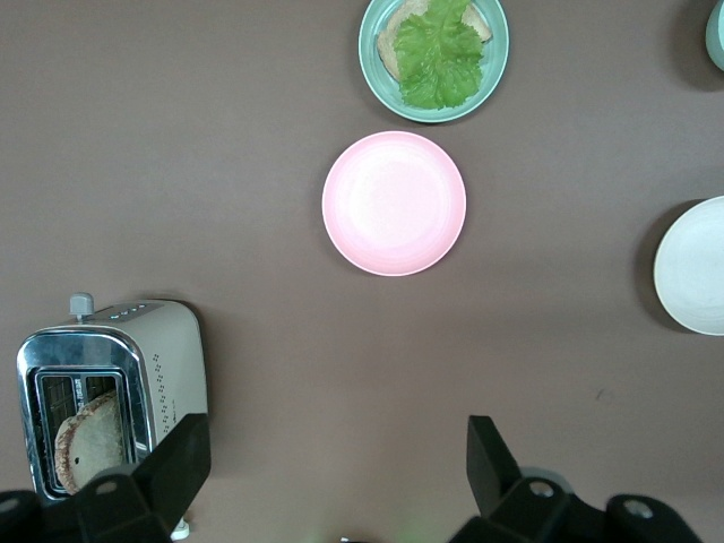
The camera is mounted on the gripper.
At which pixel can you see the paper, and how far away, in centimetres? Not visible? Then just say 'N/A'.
N/A

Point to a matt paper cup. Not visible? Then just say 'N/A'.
N/A

what depth is point (x=500, y=62) at
Give it in centimetres. Just the number.
58.5

From where this photo was taken, how far away is point (x=189, y=389)? Give it in centimetres. Just the number.
61.4

